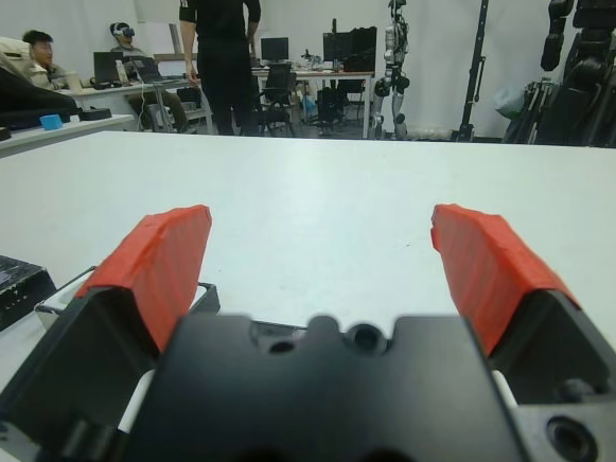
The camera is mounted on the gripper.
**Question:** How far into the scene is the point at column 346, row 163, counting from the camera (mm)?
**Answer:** 566

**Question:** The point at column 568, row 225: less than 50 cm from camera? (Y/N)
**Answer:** Y

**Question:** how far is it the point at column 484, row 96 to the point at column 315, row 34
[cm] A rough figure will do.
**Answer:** 190

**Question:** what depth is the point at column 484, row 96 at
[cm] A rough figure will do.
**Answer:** 245

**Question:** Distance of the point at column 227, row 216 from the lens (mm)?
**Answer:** 369

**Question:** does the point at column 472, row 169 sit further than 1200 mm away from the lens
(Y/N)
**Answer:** N

